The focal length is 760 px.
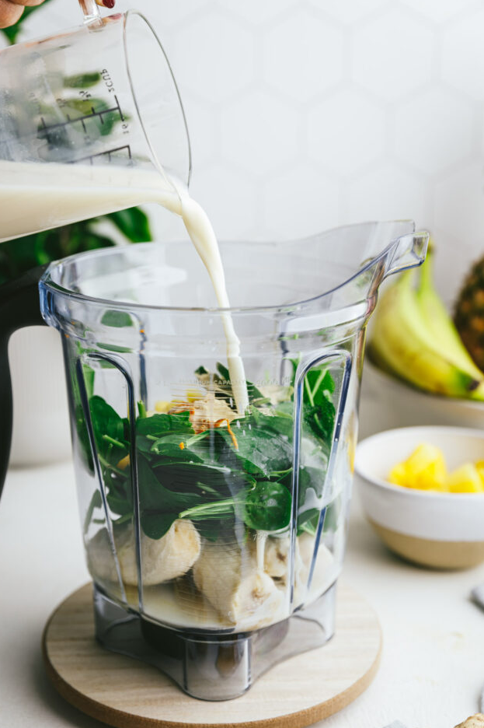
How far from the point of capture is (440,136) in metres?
1.12

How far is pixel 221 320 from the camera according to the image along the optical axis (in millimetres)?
474

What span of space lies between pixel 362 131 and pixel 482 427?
47 cm

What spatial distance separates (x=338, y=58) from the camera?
3.52 ft

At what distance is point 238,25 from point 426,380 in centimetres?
54

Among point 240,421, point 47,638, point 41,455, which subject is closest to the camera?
point 240,421

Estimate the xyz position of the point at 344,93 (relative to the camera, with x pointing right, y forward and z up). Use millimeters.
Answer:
(146, 1089, 384)

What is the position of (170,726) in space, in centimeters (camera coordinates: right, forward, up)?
(-5, 49, -24)

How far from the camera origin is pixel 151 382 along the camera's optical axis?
0.56 m

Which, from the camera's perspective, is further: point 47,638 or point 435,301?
point 435,301

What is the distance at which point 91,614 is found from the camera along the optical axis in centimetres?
62

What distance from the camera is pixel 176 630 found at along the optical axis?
1.69ft

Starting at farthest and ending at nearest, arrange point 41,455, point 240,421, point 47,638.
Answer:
point 41,455
point 47,638
point 240,421

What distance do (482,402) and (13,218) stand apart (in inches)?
25.0

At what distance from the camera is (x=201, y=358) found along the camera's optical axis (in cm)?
47

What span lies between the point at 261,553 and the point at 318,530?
6 centimetres

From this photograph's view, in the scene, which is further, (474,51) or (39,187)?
(474,51)

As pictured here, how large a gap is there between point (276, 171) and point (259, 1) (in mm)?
223

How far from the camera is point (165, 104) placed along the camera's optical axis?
1.72 feet

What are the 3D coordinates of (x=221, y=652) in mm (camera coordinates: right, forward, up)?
(-14, 518, -197)

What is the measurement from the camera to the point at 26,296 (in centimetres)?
52

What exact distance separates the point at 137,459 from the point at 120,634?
164 mm

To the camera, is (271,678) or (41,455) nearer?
(271,678)
